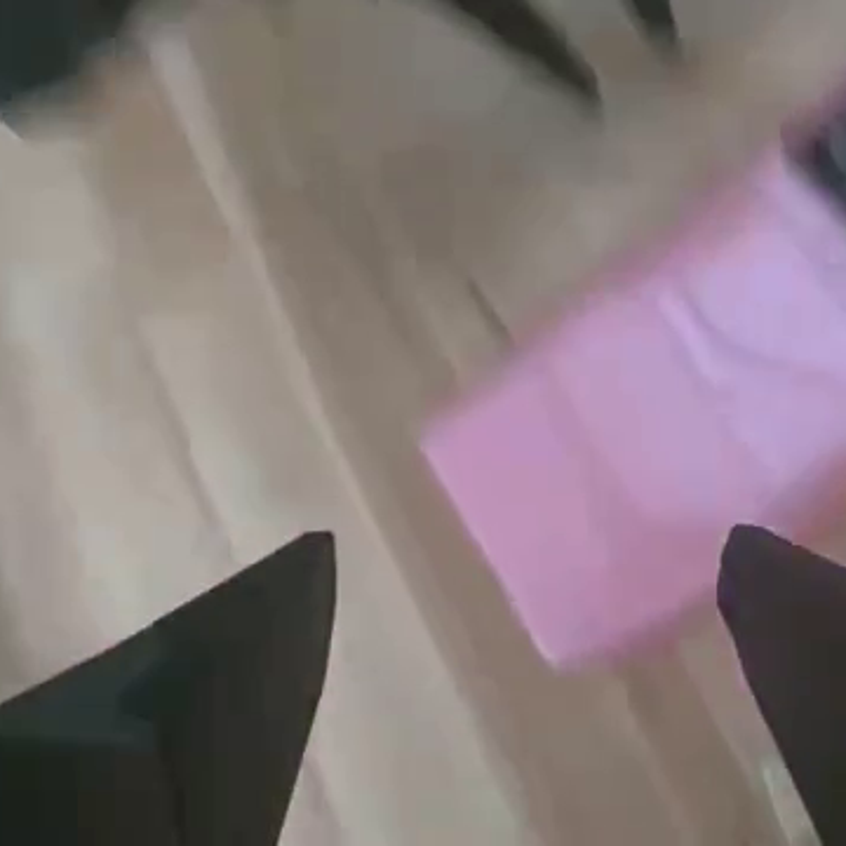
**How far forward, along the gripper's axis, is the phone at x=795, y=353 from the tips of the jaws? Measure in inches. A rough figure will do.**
Estimated 2 inches.

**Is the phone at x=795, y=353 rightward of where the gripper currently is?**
yes

